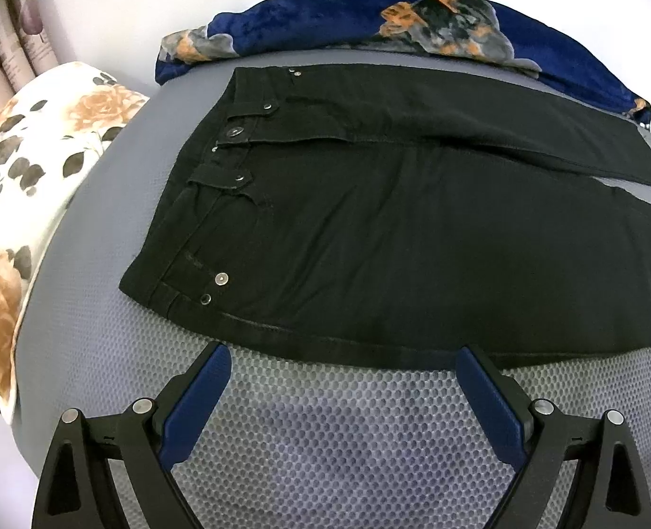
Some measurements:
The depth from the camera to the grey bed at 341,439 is 15 centimetres.
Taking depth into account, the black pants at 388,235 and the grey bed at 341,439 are 14 centimetres apart.
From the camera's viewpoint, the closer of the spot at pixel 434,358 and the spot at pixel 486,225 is the spot at pixel 434,358.
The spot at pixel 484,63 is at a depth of 36 centimetres.
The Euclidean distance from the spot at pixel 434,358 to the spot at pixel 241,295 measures 13 centimetres.
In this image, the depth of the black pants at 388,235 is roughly 20 centimetres.
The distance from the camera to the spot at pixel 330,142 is 25 centimetres.
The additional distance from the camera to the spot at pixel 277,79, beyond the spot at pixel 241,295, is 14 centimetres.
